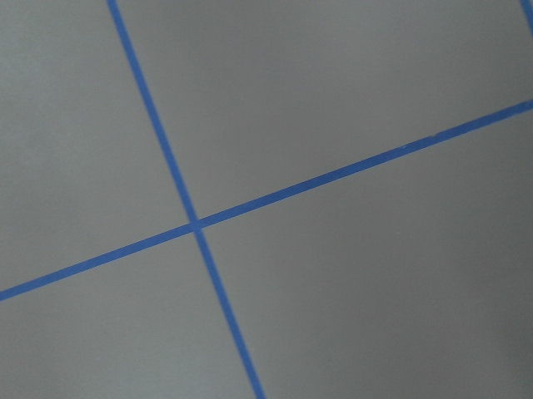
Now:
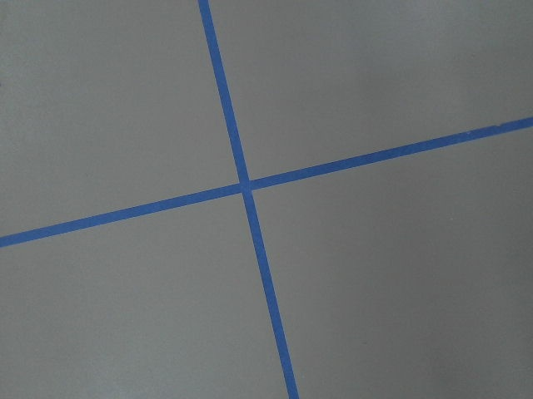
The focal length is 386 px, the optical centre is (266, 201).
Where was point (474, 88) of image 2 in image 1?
[404, 103]
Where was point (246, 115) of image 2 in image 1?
[187, 158]
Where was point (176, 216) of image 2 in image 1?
[135, 261]
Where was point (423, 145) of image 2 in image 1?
[360, 165]
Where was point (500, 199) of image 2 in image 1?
[444, 208]
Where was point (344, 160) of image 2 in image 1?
[285, 188]
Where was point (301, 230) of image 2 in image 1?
[253, 260]
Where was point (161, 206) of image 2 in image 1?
[120, 253]
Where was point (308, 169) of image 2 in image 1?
[252, 202]
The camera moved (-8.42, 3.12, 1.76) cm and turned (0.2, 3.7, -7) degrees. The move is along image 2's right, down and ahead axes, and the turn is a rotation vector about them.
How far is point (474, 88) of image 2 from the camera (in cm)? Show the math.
Same point in image 1: (404, 103)
Lens distortion: small
Corrected for the turn = (404, 103) rotated by (-0.2, -3.7, 7) degrees = (387, 122)
Parallax in x = 387 - 474 = -87 px
Pixels from centre = 387 - 266 = 121 px
Depth = (focal length × move right - pixels from centre × move ahead) / parallax = (386 × (-8.42) - 121 × 1.76) / (-87) = (-3250.12 - 212.96) / (-87) = -3463.08 / (-87) = 39.8 cm
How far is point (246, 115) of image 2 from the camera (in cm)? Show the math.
Same point in image 1: (187, 158)
Lens distortion: small
Corrected for the turn = (187, 158) rotated by (-0.2, -3.7, 7) degrees = (167, 148)
Parallax in x = 167 - 246 = -79 px
Pixels from centre = 167 - 266 = -99 px
Depth = (focal length × move right - pixels from centre × move ahead) / parallax = (386 × (-8.42) - (-99) × 1.76) / (-79) = (-3250.12 - (-174.24)) / (-79) = -3075.88 / (-79) = 38.9 cm
